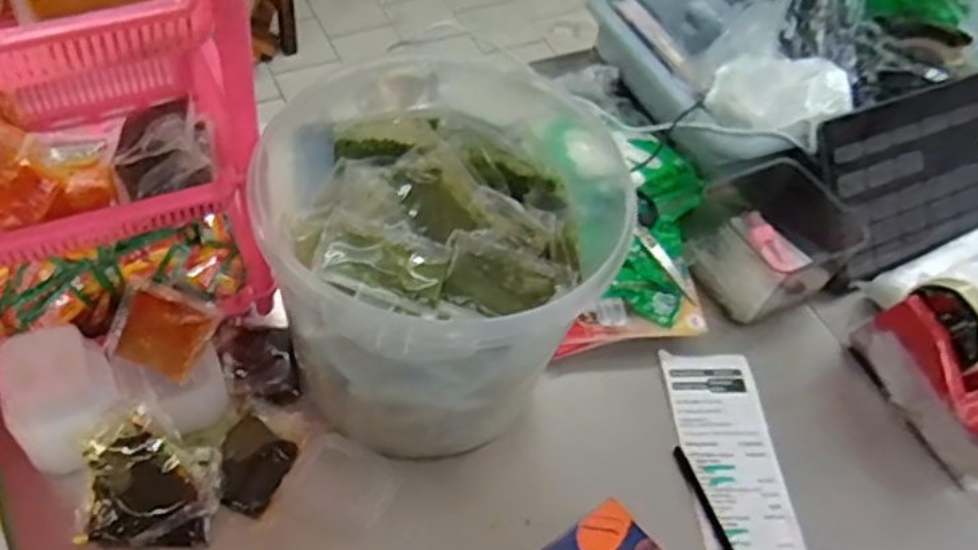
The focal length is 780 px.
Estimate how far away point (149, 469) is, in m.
0.586
